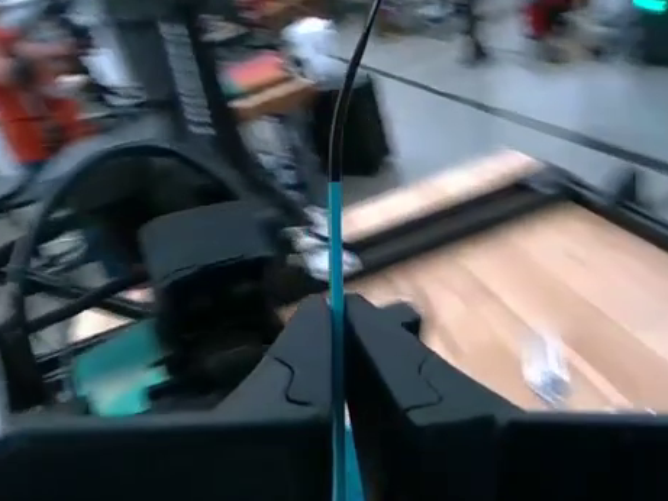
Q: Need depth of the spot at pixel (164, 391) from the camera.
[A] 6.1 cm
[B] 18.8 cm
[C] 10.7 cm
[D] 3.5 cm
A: B
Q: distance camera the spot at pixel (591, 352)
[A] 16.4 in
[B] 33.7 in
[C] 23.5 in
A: A
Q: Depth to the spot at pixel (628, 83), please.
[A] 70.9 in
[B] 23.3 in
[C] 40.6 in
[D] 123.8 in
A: D
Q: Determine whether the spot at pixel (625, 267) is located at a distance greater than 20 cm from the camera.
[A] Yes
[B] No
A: A
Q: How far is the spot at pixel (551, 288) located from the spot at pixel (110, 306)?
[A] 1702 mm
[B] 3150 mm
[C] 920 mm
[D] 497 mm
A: D
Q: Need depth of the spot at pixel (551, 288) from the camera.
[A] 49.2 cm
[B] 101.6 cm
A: A
